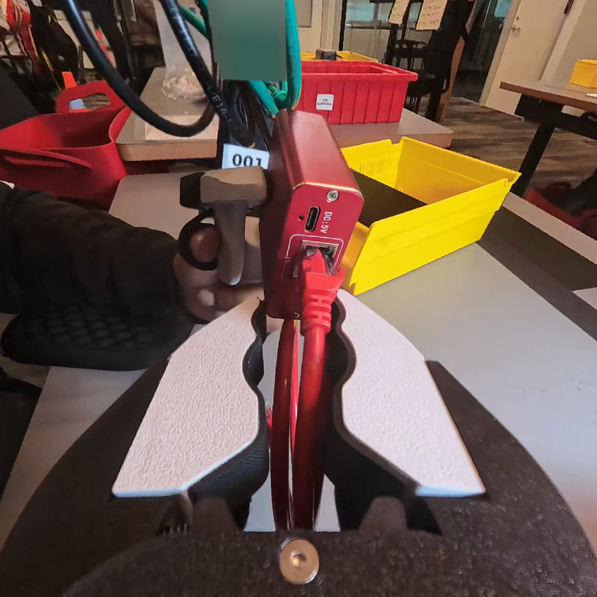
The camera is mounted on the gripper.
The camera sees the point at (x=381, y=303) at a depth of 0.408m.
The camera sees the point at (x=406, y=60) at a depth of 3.644m.
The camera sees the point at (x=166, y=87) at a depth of 1.074m.
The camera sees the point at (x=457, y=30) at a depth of 2.938m.
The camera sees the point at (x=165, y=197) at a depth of 0.633m.
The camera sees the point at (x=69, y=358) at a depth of 0.314m.
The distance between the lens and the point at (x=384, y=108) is 0.869m.
